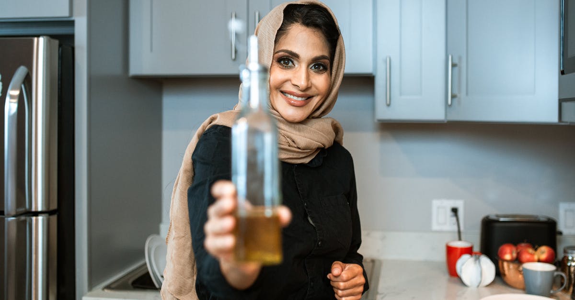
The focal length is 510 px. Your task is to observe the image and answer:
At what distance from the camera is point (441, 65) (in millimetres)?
1601

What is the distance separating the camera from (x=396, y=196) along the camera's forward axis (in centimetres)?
201

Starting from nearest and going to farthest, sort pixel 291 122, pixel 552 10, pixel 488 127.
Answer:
pixel 291 122 → pixel 552 10 → pixel 488 127

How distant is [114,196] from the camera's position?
5.62ft

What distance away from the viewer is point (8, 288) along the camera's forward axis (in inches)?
56.6

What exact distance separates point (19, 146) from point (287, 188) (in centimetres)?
83

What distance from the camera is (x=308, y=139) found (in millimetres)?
1129

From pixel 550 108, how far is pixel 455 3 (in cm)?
44

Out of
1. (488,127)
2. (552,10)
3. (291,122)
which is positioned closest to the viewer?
(291,122)

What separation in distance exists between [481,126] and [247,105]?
169cm

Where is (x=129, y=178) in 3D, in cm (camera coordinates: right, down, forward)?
(-57, 10, 184)

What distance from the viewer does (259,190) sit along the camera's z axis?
0.44 meters

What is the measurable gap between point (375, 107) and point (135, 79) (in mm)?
878

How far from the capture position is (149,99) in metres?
1.99

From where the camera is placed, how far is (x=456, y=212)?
1948mm

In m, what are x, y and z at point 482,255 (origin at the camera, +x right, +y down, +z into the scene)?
(0.64, 0.34, 1.66)

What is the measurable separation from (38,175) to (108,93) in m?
0.36

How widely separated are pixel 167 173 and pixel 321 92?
1.16 meters

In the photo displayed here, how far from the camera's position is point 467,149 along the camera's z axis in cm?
196

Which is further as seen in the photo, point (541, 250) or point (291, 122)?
point (541, 250)

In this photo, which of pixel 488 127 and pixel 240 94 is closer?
pixel 240 94

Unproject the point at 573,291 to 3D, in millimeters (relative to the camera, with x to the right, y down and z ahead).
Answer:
(857, 425, 1527)

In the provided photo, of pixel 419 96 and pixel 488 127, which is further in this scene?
pixel 488 127
